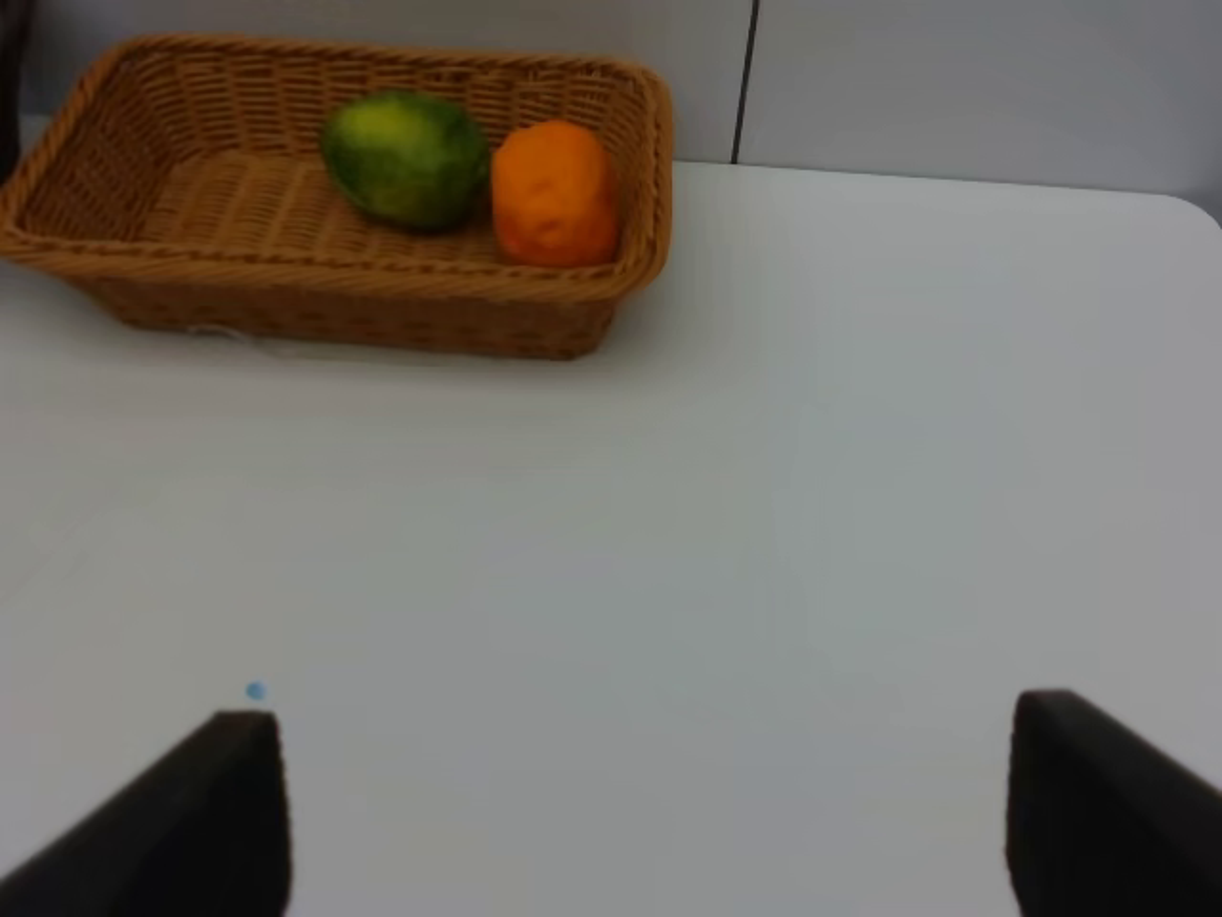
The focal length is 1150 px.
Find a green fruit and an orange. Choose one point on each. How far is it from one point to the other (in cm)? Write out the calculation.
Green fruit: pixel (405, 153), depth ≈ 54.9 cm
Orange: pixel (554, 172), depth ≈ 52.2 cm
Gap in the image plane ≈ 7.4 cm
Depth gap = 54.9 − 52.2 = 2.7 cm
Straight-line distance = √(gap in the image plane² + depth gap²) = √(7.4² + 2.7²) = 7.9 cm
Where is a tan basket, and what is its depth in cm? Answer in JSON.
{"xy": [176, 195], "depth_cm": 60.3}
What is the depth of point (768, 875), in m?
0.386
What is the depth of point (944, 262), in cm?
61.3
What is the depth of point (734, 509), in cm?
49.3
